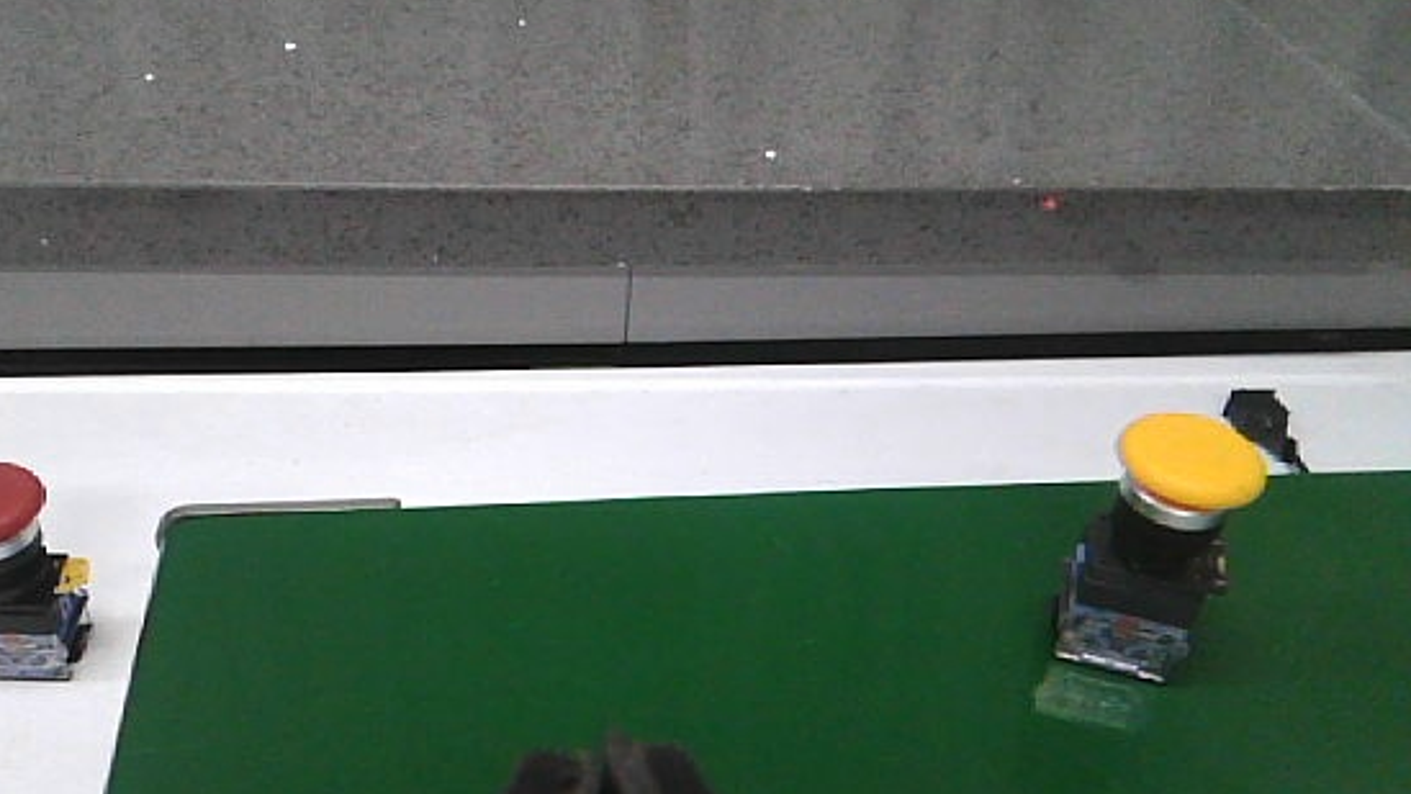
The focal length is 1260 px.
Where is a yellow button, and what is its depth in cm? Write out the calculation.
Pixel: (1188, 458)
Edge pixels: (1121, 462), (1263, 462)
Size in pixels = 1263 − 1121 = 142 px
Actual size ≈ 3.8 cm
Distance from the camera = focal length × actual size ÷ size in pixels = 1260 × 3.8 ÷ 142 = 33.7 cm
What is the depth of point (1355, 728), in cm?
36.4
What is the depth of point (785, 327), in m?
0.610
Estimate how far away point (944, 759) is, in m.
0.352
